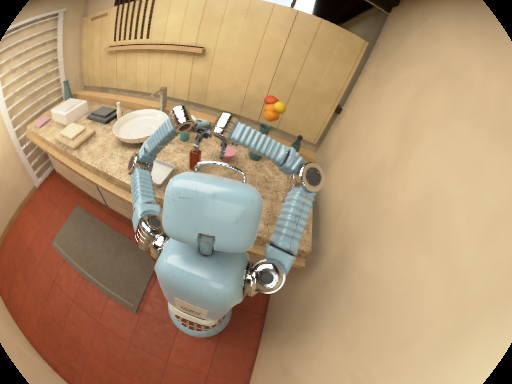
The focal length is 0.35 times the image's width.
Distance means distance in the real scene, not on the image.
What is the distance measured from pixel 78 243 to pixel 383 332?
2.251 m

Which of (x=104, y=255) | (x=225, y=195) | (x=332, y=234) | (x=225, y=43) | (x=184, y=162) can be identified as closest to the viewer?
(x=225, y=195)

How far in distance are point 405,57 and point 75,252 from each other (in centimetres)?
285.6

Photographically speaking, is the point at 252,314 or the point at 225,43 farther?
the point at 252,314

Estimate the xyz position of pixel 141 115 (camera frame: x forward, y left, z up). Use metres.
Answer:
(1.113, 0.895, 0.598)

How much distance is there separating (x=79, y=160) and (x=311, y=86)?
178.6 centimetres

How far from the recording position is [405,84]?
0.523 meters

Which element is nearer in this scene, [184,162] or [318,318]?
[318,318]

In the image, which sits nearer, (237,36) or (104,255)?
(237,36)

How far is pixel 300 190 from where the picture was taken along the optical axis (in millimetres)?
499

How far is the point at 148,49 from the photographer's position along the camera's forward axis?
1.116m

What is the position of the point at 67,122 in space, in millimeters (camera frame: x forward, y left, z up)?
(850, 1654, 610)

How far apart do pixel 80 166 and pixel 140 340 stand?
4.513 ft

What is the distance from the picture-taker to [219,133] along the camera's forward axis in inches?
17.67

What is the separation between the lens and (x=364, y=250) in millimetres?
598

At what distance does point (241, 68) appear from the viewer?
1.211m

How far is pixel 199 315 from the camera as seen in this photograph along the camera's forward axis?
484 millimetres

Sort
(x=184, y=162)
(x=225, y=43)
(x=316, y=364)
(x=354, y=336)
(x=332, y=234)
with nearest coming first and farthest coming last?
(x=354, y=336), (x=316, y=364), (x=332, y=234), (x=184, y=162), (x=225, y=43)

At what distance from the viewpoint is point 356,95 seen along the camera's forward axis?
1057 millimetres

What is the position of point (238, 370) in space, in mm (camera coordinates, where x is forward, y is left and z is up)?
(911, 139, -1416)

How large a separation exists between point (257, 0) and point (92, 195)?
7.860ft

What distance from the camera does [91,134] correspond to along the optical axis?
87.4 cm

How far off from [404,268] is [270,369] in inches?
41.43
